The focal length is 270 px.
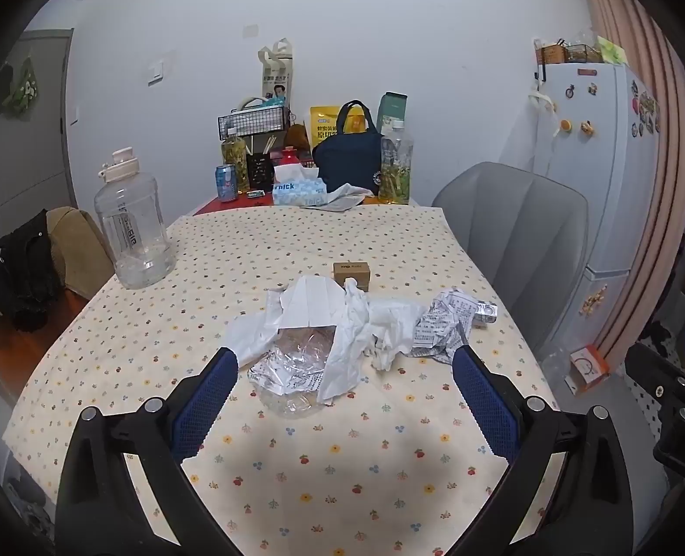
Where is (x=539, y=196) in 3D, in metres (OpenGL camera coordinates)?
(0.510, 0.208, -0.530)

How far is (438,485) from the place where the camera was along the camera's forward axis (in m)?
0.144

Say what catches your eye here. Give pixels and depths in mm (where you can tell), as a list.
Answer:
- small brown box (352, 274)
- silver blister pack (485, 315): 271 mm
- crumpled printed leaflet (444, 326): 238 mm
- dark bag (348, 157): 703 mm
- big clear water jug (132, 231)
- tissue box (300, 191): 636 mm

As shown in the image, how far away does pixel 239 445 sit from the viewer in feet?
0.566

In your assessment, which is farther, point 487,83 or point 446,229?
point 487,83

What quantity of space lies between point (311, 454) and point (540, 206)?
2.322 ft

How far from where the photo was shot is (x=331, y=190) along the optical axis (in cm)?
74.2

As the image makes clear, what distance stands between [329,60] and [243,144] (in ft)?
1.628

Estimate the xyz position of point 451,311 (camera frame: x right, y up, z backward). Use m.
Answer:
(0.105, -0.032, -0.241)

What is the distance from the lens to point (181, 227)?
0.578 metres

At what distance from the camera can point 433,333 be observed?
23.7 cm

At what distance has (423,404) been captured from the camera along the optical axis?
21.0cm

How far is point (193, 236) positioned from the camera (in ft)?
1.718

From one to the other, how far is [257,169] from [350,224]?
1.677 feet

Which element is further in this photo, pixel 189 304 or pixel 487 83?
pixel 487 83

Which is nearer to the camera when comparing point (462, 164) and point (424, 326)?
point (424, 326)

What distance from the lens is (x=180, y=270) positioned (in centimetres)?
40.1

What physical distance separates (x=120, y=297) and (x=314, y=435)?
1.261 feet
